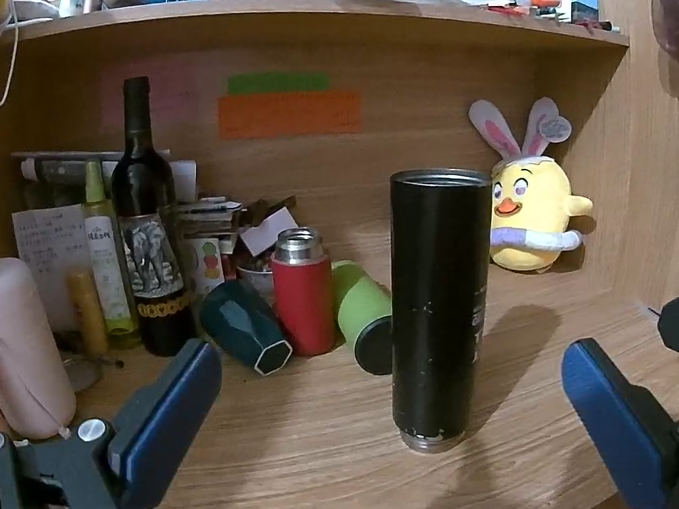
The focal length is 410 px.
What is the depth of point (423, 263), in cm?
23.7
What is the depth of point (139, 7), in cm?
27.5
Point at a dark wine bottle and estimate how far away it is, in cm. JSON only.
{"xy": [144, 196], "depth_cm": 34.7}
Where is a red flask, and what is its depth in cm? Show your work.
Position in the image: (300, 265)
Edge pixels: (274, 294), (332, 289)
Span in the image = sqrt((332 - 274)^2 + (294 - 289)^2) = 58 px
Actual span: about 5.8 cm
Distance from the camera = focal length * actual span / span in the image = 410 * 5.8 / 58 = 41.0 cm
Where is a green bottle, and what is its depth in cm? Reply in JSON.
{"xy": [99, 220], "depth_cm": 35.3}
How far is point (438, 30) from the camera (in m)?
0.442
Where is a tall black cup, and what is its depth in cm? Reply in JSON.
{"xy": [439, 208], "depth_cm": 22.5}
